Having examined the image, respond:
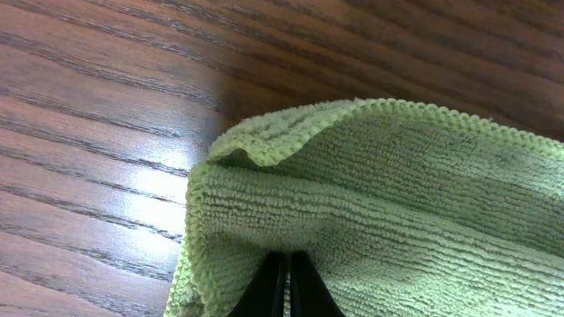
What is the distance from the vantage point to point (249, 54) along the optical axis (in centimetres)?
7.7

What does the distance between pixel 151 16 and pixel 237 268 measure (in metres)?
0.071

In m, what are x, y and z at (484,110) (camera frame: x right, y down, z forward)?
(0.058, -0.014, 0.083)

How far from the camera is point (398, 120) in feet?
0.267

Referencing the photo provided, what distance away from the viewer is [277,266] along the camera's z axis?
8.0 centimetres

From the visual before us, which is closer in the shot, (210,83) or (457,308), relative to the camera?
(210,83)

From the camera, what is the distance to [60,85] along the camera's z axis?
7.9 cm

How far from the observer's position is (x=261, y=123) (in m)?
0.080

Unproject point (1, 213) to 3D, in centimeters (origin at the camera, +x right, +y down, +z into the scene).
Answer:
(-8.6, 1.7, 9.0)

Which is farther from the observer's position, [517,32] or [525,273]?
[525,273]

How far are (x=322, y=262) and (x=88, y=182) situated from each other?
0.247ft

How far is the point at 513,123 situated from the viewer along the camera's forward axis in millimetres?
85

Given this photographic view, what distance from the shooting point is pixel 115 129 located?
0.271 ft

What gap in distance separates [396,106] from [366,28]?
0.072 ft

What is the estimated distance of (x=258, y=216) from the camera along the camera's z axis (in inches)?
3.35

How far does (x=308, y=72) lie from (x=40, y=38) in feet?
0.225

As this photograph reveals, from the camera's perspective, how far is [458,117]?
0.266ft

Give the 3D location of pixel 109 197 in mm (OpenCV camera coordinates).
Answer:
(-52, 12, 89)

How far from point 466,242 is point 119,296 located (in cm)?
11.7

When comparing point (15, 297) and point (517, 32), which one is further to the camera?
point (15, 297)

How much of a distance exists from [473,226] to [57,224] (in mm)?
132
